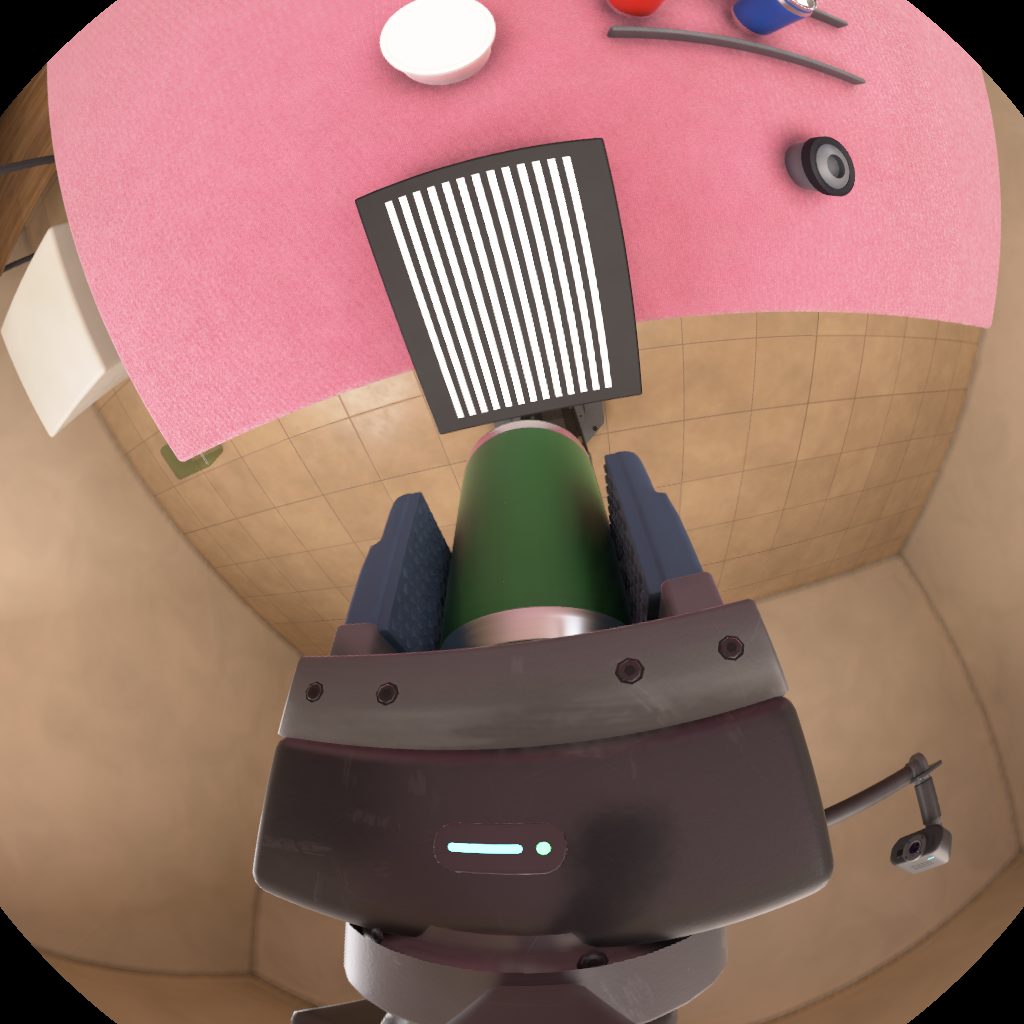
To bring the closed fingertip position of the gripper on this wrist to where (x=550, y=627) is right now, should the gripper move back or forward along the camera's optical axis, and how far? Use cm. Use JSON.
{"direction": "back", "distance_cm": 4.4}

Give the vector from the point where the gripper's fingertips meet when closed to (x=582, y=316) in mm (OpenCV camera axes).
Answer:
(61, -181, 193)

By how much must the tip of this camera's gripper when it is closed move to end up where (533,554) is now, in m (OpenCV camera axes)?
(0.002, 0.010, -0.029)

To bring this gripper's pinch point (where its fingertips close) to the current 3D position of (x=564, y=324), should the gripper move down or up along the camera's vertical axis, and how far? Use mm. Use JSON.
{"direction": "up", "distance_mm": 175}

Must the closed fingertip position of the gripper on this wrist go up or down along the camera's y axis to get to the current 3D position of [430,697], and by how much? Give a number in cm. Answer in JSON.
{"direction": "down", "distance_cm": 3.1}

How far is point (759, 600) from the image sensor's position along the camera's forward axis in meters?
2.127

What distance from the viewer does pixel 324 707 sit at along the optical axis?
0.209 ft

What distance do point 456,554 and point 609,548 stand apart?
0.048 metres

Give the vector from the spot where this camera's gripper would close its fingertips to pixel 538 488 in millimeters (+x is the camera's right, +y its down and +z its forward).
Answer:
(5, -9, -8)

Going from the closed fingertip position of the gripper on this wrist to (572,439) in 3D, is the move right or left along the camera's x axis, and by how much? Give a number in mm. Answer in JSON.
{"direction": "right", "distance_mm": 21}

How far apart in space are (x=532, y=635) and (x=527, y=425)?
9.3 centimetres

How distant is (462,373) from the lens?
0.362 m

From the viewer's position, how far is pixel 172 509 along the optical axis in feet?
5.231

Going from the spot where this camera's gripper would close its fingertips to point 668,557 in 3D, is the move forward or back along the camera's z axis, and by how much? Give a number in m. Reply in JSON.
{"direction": "back", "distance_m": 0.052}

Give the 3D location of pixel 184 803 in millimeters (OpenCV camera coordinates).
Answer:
(-1762, 1569, 1129)

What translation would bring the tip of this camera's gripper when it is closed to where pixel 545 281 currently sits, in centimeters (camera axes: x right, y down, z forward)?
(2.6, -20.5, 17.2)

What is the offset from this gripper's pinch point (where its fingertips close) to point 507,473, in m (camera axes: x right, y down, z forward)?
(-0.005, -0.014, 0.000)

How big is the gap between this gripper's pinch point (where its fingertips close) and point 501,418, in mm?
283

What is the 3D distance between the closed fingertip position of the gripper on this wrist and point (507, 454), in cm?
2.5
